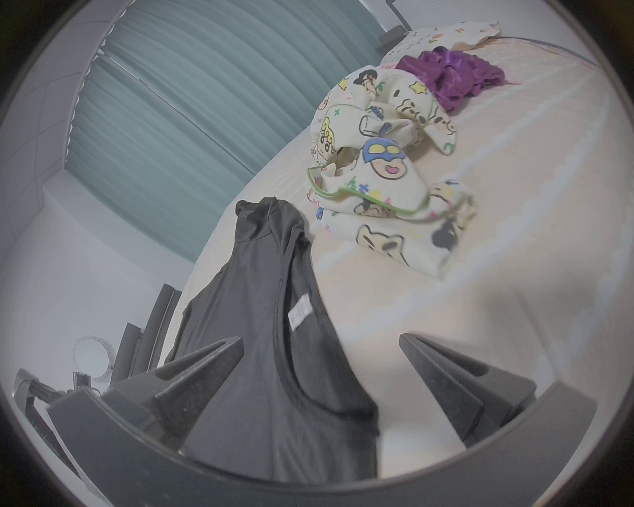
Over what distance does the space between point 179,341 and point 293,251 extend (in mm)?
474

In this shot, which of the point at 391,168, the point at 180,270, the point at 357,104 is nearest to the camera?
the point at 391,168

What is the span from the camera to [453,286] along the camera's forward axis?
3.42 inches

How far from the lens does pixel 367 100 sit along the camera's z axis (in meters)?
0.137

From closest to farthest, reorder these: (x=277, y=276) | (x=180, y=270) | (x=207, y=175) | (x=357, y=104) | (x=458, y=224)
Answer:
(x=458, y=224) < (x=357, y=104) < (x=277, y=276) < (x=207, y=175) < (x=180, y=270)

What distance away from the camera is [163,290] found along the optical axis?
1.641 meters

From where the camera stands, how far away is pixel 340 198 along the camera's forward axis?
0.479 feet

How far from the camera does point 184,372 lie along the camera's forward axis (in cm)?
4.7

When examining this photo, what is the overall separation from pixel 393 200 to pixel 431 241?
39 mm

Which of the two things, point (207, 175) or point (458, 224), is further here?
point (207, 175)

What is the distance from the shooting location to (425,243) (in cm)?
10.1

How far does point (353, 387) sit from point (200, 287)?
1.851ft

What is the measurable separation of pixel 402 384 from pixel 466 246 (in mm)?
96

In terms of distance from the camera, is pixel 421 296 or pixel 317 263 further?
pixel 317 263

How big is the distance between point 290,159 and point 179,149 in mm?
1407

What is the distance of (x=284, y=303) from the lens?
0.172 meters

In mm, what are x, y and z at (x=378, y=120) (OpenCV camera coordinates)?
(59, -126, 131)

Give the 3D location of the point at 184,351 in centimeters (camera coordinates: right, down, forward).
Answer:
(-31.6, 23.2, 31.3)

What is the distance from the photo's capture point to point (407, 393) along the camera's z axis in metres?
0.072

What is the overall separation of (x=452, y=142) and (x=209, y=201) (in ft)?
6.524

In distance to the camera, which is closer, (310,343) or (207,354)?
(207,354)

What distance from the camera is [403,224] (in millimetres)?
117

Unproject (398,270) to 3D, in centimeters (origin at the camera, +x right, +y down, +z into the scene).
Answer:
(6.0, 1.2, 11.9)
